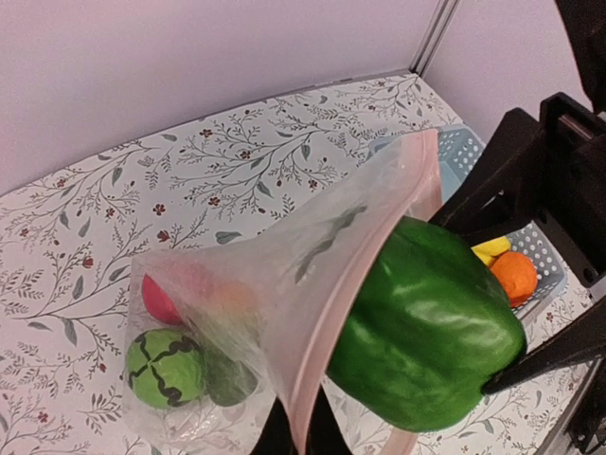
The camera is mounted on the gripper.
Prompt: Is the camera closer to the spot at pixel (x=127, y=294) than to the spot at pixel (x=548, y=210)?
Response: nope

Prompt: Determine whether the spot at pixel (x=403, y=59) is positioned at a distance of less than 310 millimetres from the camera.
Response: nope

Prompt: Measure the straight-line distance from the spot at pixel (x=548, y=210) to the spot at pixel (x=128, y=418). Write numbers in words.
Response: four hundred one millimetres

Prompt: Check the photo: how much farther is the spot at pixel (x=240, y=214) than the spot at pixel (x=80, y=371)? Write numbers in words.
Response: one hundred twenty-nine millimetres

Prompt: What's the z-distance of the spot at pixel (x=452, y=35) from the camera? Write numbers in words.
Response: five hundred seventy-five millimetres

